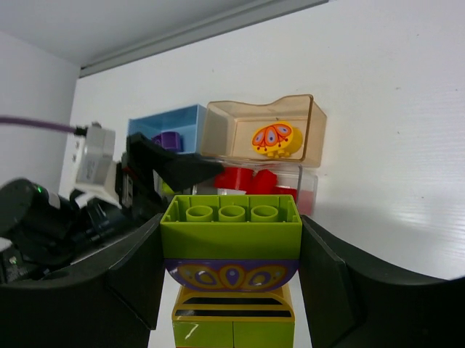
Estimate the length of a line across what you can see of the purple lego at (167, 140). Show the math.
Real size ≈ 5.3 cm
Edge pixels: (153, 137), (181, 143)
Size in the image = sqrt((181 - 153)^2 + (143 - 137)^2) = 29 px
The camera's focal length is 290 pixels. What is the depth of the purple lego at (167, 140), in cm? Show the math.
Distance = focal length * real size / size in the image = 290 * 5.3 / 29 = 53.0 cm
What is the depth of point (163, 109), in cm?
57.4
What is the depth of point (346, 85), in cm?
37.1
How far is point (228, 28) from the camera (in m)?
0.508
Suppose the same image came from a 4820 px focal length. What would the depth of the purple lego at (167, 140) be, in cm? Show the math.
Distance = focal length * real size / size in the image = 4820 * 5.3 / 29 = 880.9 cm
